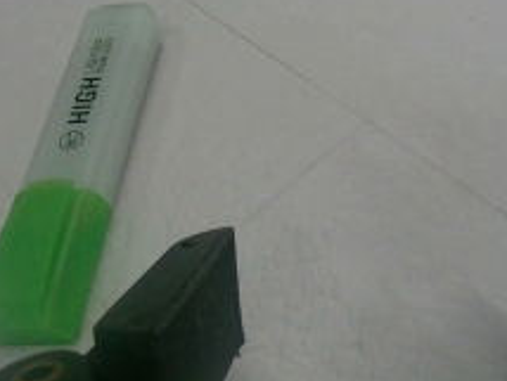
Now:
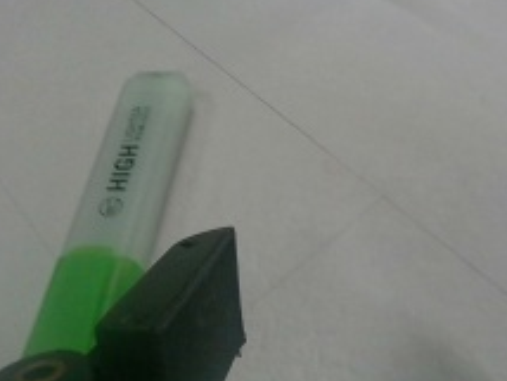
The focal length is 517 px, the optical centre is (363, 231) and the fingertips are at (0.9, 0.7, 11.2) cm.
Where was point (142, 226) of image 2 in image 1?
[107, 159]
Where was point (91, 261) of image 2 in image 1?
[51, 195]
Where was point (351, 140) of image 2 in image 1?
[331, 66]
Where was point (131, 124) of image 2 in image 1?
[93, 56]
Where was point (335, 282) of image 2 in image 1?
[316, 209]
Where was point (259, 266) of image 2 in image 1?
[235, 197]
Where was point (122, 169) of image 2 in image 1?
[83, 101]
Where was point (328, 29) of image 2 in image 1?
out of view
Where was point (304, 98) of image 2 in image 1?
[280, 27]
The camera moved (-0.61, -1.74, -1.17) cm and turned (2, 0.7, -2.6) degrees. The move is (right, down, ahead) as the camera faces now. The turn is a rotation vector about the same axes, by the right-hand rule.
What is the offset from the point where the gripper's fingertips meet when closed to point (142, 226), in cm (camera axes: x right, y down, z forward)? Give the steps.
Same point in image 1: (107, 159)
Lens distortion: small
Corrected for the turn = (107, 159) rotated by (-2, -0.7, 2.6) degrees = (103, 165)
Parallax in y = 165 − 226 = -61 px
Pixels from centre = 165 − 231 = -66 px
Depth = (focal length × move down − pixels from centre × move ahead) ÷ parallax = (517 × (-1.74) − (-66) × (-1.17)) ÷ (-61) = (-899.58 − 77.22) ÷ (-61) = -976.8 ÷ (-61) = 16.0 cm
Right of the camera = (x − centre x) × depth ÷ focal length = (142 − 363) × 16.0 ÷ 517 = -6.8 cm
Down from the camera = (y − centre y) × depth ÷ focal length = (226 − 231) × 16.0 ÷ 517 = -0.2 cm
Offset = (right, down, depth) − fingertips = (-6.8, -0.2, 16.0) − (0.9, 0.7, 11.2) = (-7.7, -0.9, 4.8) cm
Would closing now pinch that exact spot? no
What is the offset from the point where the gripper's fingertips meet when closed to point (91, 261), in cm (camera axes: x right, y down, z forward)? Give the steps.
Same point in image 1: (51, 195)
Lens distortion: small
Corrected for the turn = (51, 195) rotated by (-2, -0.7, 2.6) degrees = (45, 199)
Parallax in y = 199 − 261 = -62 px
Pixels from centre = 199 − 231 = -32 px
Depth = (focal length × move down − pixels from centre × move ahead) ÷ parallax = (517 × (-1.74) − (-32) × (-1.17)) ÷ (-62) = (-899.58 − 37.44) ÷ (-62) = -937.02 ÷ (-62) = 15.1 cm
Right of the camera = (x − centre x) × depth ÷ focal length = (91 − 363) × 15.1 ÷ 517 = -7.9 cm
Down from the camera = (y − centre y) × depth ÷ focal length = (261 − 231) × 15.1 ÷ 517 = 0.9 cm
Offset = (right, down, depth) − fingertips = (-7.9, 0.9, 15.1) − (0.9, 0.7, 11.2) = (-8.8, 0.2, 3.9) cm
Would closing now pinch that exact spot? no
